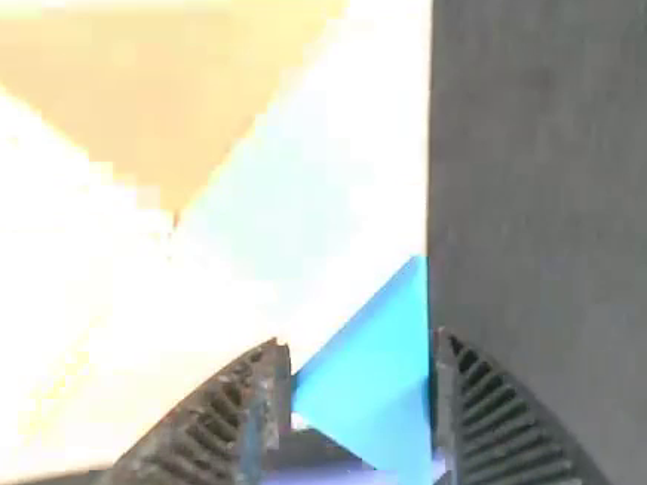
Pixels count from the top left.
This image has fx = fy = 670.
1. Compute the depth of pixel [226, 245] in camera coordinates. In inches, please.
It's about 6.7 in away.
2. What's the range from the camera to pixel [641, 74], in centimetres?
17.4 cm from the camera.
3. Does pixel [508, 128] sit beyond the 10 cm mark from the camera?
Yes.
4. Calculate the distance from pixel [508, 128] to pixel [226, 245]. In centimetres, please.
Around 7.9 cm.
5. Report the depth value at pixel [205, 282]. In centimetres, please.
About 17.1 cm.
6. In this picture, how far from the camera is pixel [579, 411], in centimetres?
It's 21.3 cm away.
